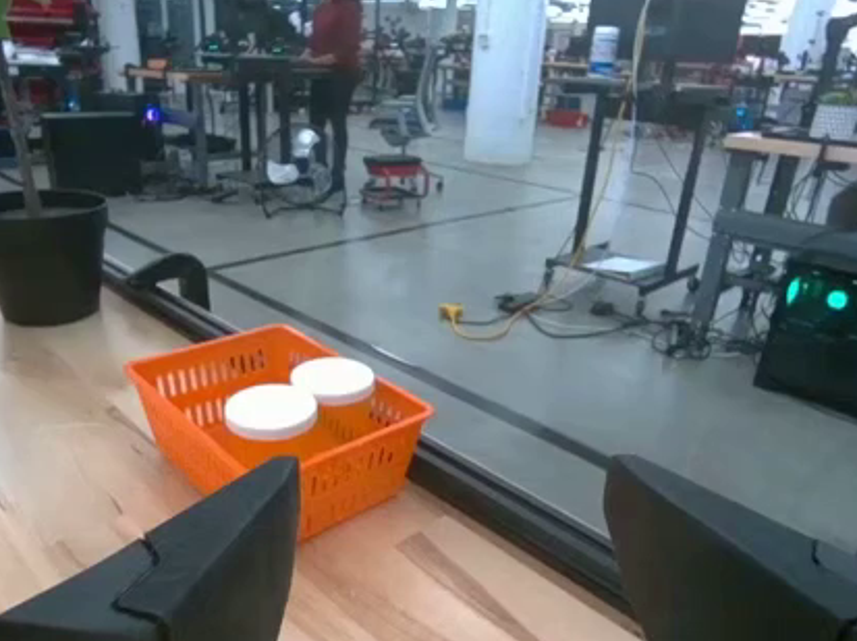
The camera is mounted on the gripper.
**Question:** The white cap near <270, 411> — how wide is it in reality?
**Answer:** Just about 4.4 centimeters.

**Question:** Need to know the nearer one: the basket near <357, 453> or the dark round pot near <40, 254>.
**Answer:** The basket, I think.

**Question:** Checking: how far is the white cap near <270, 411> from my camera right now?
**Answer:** Somewhere near 32.9 centimeters.

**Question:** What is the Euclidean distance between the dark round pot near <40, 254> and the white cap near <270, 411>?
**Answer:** Approximately 33.3 centimeters.

